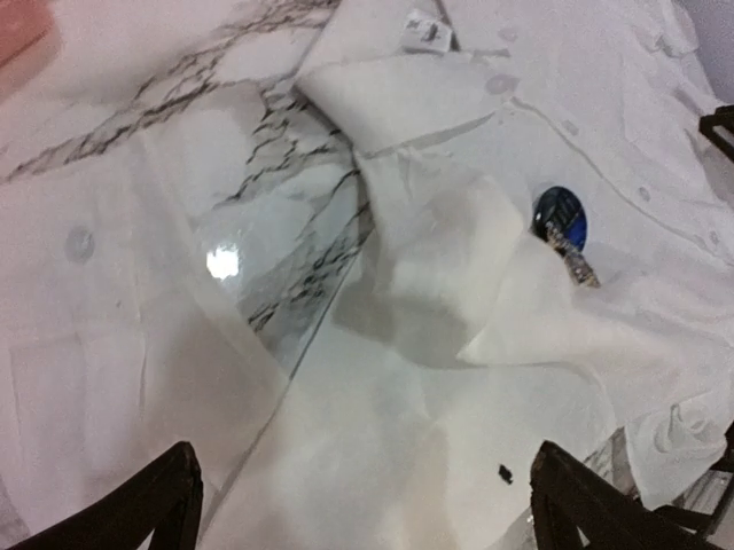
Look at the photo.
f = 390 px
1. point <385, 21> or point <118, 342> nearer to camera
point <118, 342>
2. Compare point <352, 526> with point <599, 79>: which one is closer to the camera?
point <352, 526>
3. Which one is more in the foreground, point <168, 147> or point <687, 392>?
point <168, 147>
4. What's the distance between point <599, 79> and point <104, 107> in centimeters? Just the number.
32.1
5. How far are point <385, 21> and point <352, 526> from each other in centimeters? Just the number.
24.3
